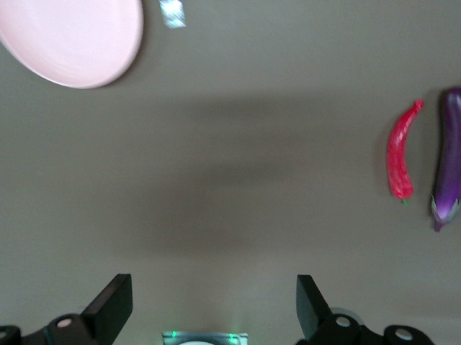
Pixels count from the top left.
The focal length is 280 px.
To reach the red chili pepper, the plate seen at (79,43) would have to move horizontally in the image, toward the right.
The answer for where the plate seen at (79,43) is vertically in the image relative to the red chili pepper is up.
